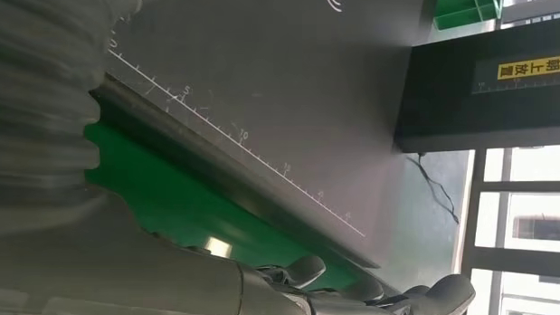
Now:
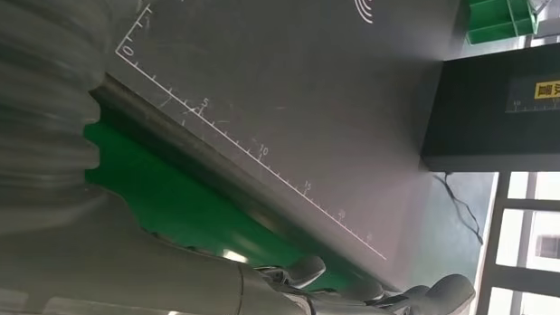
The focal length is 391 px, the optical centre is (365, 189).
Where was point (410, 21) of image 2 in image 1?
[378, 9]
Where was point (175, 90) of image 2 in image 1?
[157, 78]
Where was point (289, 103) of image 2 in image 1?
[266, 90]
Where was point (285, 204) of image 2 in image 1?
[266, 184]
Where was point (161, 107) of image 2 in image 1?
[145, 95]
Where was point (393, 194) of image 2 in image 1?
[369, 175]
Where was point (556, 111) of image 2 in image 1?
[517, 90]
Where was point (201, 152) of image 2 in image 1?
[185, 137]
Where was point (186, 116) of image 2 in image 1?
[170, 103]
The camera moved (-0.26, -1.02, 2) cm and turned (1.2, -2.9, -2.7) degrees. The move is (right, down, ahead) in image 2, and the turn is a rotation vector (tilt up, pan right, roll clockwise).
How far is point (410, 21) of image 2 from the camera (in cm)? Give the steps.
Same point in image 1: (378, 9)
Lens distortion: small
Corrected for the turn = (378, 9) rotated by (-1.2, 2.9, 2.7) degrees = (406, 19)
Disparity in x = 406 − 410 = -4 px, too small to triangulate
Estimated depth ≈ 39.4 cm
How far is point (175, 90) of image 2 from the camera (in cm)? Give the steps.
Same point in image 1: (157, 78)
Lens distortion: small
Corrected for the turn = (157, 78) rotated by (-1.2, 2.9, 2.7) degrees = (188, 81)
Disparity in x = 188 − 175 = 13 px
Pixels from centre = 188 − 365 = -177 px
Depth = (focal length × move right − pixels from centre × move ahead) ÷ disparity = (391 × (-0.26) − (-177) × 2) ÷ 13 = (-101.66 − (-354)) ÷ 13 = 252.34 ÷ 13 = 19.4 cm
